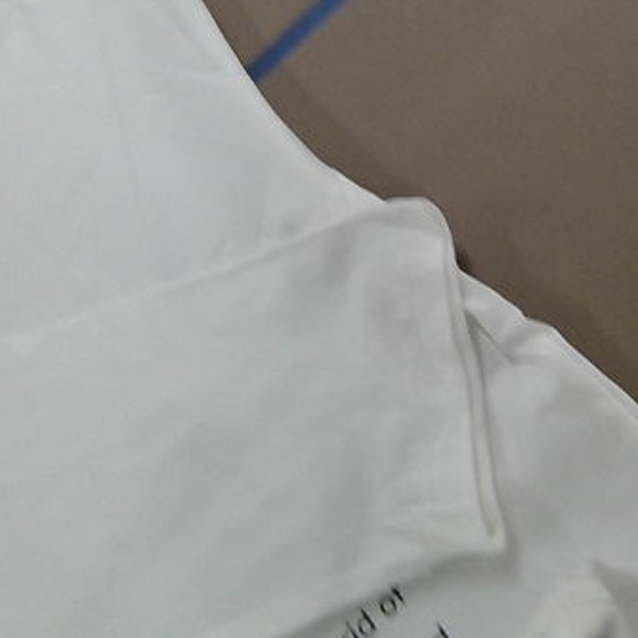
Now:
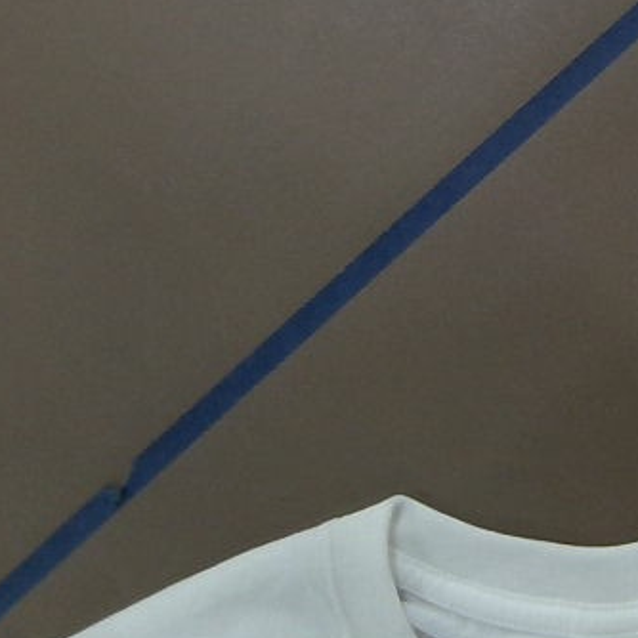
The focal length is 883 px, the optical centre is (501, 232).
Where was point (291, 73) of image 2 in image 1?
out of view
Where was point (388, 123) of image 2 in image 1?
out of view
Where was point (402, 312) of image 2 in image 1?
[298, 79]
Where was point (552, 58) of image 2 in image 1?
out of view
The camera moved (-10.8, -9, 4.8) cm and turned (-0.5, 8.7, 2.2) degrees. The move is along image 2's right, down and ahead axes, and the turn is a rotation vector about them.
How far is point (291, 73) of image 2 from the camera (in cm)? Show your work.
Same point in image 1: out of view, so can't triangulate
Depth: about 32.4 cm
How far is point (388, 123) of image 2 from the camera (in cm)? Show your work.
Same point in image 1: out of view, so can't triangulate
Depth: about 31.5 cm
